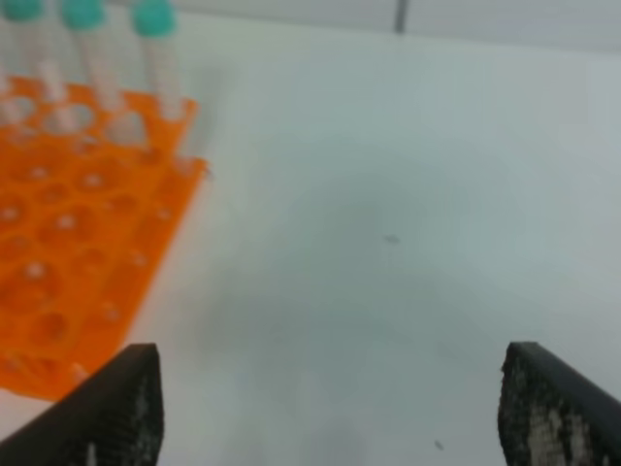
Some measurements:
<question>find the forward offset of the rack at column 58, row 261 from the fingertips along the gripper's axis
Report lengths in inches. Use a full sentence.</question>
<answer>Measured along the approach axis, the fingertips are short of the rack at column 58, row 261 by 5.9 inches.</answer>
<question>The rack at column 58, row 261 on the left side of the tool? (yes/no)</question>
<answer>Yes</answer>
